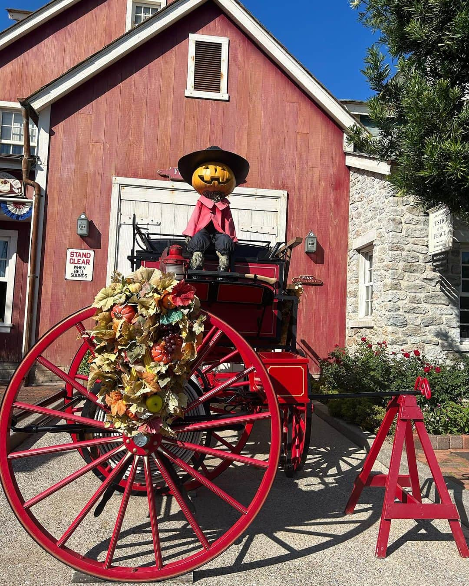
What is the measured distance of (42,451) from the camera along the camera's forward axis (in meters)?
2.21

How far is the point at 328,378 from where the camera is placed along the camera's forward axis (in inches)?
260

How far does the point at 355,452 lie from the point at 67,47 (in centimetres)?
983

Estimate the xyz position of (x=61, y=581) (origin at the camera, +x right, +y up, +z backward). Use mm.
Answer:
(-854, -1418, -2254)

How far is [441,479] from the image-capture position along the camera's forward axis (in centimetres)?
268

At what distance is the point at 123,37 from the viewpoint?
770cm

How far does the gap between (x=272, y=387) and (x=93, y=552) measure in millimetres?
1382

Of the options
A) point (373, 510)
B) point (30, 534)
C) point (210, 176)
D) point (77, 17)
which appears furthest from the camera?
point (77, 17)

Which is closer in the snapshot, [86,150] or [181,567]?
[181,567]

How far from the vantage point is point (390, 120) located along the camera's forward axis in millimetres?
5383

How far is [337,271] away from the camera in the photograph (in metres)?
7.99

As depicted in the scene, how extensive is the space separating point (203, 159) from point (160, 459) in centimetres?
267

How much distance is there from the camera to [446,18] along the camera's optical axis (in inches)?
178

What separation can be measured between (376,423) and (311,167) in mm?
4833

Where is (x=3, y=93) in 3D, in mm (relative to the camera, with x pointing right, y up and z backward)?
(-4677, 4045, -9266)

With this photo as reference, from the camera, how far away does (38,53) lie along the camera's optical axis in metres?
9.55

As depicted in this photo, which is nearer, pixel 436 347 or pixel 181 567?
pixel 181 567

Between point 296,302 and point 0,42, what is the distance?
9.05 m

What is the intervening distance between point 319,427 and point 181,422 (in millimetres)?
3454

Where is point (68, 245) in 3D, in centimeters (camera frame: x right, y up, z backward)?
(-274, 78, -755)

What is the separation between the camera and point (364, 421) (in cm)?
497

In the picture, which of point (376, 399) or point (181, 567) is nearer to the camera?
point (181, 567)

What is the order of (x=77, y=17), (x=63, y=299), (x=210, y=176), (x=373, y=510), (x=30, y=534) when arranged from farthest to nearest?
(x=77, y=17) → (x=63, y=299) → (x=210, y=176) → (x=373, y=510) → (x=30, y=534)
